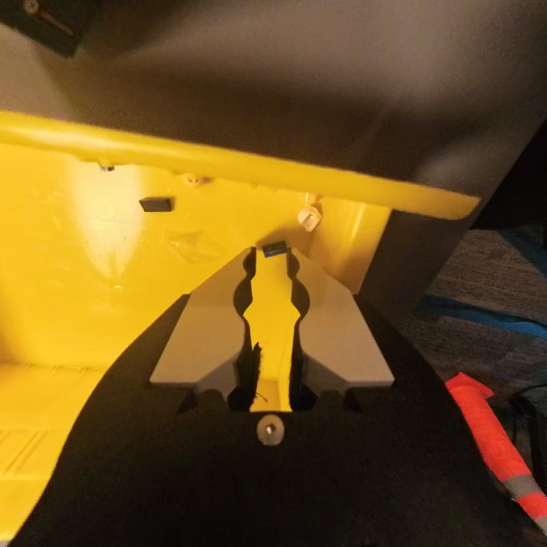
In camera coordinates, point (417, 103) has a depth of 4.8 inches.
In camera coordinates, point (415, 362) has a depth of 2.7 inches.
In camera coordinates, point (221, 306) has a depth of 3.5 inches.
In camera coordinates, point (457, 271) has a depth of 39.1 inches.
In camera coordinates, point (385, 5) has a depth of 4.1 inches.
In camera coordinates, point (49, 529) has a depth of 1.6 inches.
